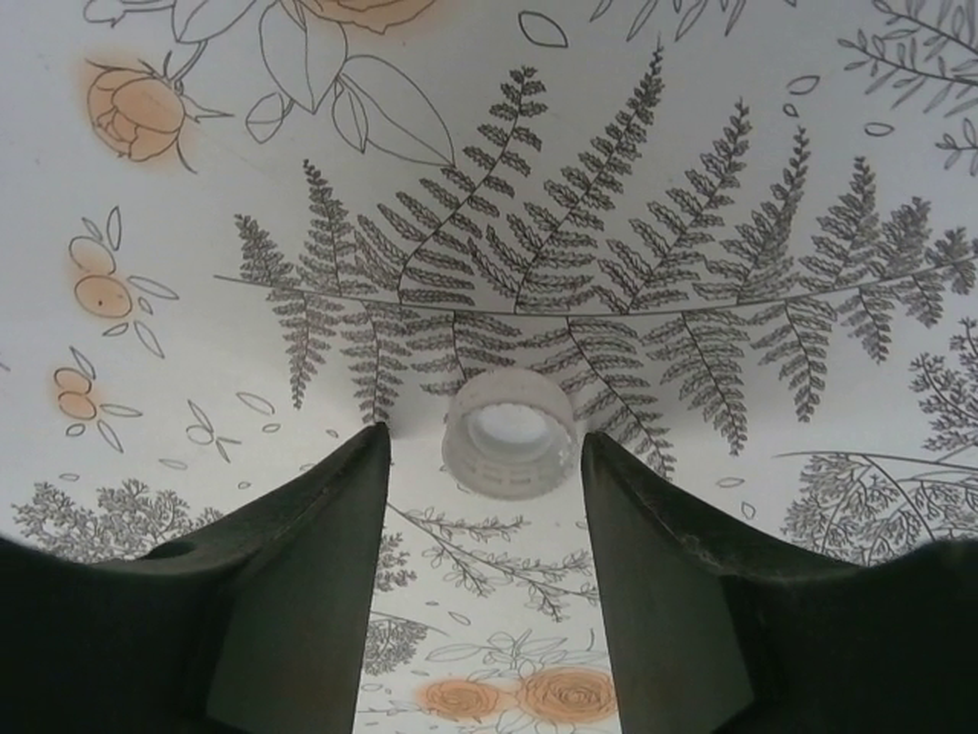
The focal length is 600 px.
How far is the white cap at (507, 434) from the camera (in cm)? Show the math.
Real span ≈ 3.1 cm
Endpoints: (445, 434), (575, 434)
Span in the image = 575 - 445 = 130 px
Depth = focal length * real span / span in the image = 600 * 3.1 / 130 = 14.3 cm
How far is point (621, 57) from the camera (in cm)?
10.3
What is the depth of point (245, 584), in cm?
6.1
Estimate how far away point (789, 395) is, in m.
0.140
